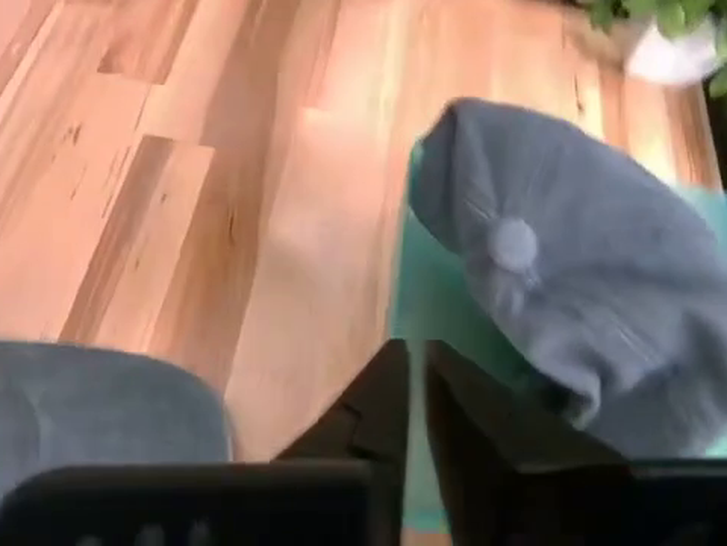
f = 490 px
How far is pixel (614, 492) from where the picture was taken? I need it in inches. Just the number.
1.5
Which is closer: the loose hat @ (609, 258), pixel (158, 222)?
loose hat @ (609, 258)
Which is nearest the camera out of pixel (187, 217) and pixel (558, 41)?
pixel (187, 217)
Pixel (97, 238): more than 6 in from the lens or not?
yes
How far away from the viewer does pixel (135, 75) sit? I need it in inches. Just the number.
12.8
